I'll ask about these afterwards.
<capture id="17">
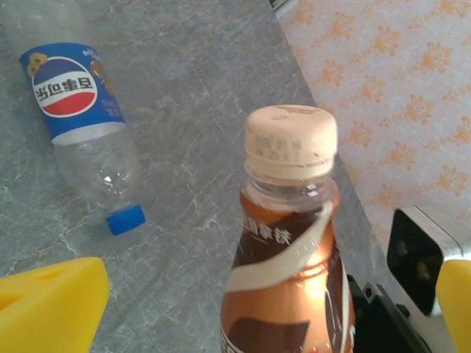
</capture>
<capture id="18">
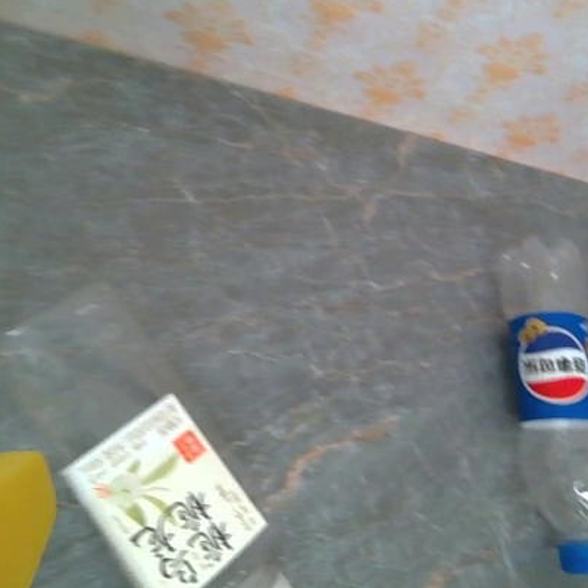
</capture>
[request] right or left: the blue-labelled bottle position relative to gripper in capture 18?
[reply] right
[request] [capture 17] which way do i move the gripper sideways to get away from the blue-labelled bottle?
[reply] right
